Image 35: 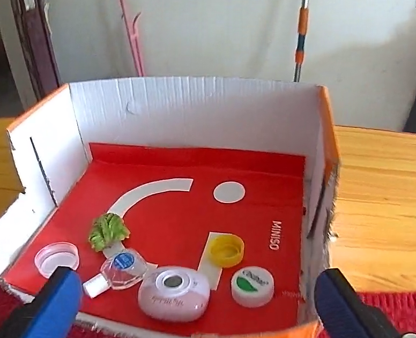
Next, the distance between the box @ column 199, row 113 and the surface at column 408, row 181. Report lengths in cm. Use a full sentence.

The surface at column 408, row 181 lies at a distance from the box @ column 199, row 113 of about 26.3 cm.

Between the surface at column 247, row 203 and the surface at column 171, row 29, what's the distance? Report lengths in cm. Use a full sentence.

The actual distance between the surface at column 247, row 203 and the surface at column 171, row 29 is close to 118.5 cm.

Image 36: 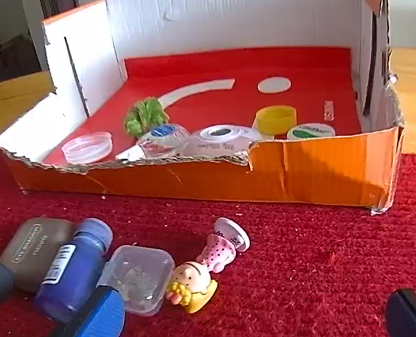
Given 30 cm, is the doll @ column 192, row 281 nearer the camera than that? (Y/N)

Y

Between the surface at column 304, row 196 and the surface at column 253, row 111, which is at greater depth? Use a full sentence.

Between the surface at column 304, row 196 and the surface at column 253, row 111, the more distant from the lens is the surface at column 253, row 111.

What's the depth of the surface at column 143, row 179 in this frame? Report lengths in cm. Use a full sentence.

Looking through the camera, the surface at column 143, row 179 is about 18.9 cm away.

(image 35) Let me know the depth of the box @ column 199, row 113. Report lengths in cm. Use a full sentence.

From where the picture was taken, the box @ column 199, row 113 is about 34.4 cm away.

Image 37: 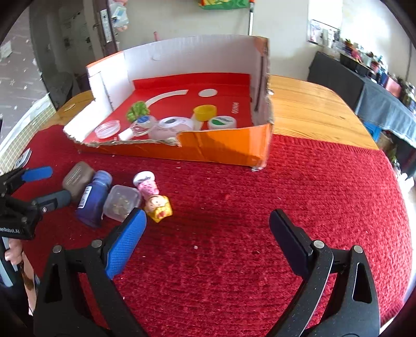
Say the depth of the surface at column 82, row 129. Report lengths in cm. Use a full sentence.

The surface at column 82, row 129 has a depth from the camera of 20.5 cm.

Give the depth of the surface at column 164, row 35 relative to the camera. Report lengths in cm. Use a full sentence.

The z-distance from the camera to the surface at column 164, row 35 is 96.6 cm.

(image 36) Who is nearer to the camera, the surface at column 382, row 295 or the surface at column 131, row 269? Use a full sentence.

Measured from the camera, the closer of the surface at column 382, row 295 and the surface at column 131, row 269 is the surface at column 382, row 295.

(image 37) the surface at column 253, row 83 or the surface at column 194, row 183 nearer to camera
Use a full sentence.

Between the surface at column 194, row 183 and the surface at column 253, row 83, the nearer to the camera turns out to be the surface at column 194, row 183.

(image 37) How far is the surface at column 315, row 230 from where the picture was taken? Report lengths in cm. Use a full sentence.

Along the camera's viewing axis, the surface at column 315, row 230 is 10.8 cm out.

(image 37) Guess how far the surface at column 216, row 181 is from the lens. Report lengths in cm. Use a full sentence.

The surface at column 216, row 181 appears at a camera distance of 15.2 cm.

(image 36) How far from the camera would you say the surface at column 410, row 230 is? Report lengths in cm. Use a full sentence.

In camera coordinates, the surface at column 410, row 230 has a depth of 15.9 cm.

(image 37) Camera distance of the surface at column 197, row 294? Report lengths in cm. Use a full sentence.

The surface at column 197, row 294 sits 8.8 cm from the camera.

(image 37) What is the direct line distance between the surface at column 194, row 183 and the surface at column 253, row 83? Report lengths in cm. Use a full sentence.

As the crow flies, the surface at column 194, row 183 to the surface at column 253, row 83 is 22.3 cm.

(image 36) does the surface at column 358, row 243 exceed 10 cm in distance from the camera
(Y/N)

Y

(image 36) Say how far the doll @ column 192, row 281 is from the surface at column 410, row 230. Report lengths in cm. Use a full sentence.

A string stretched from the doll @ column 192, row 281 to the surface at column 410, row 230 would measure 11.8 cm.

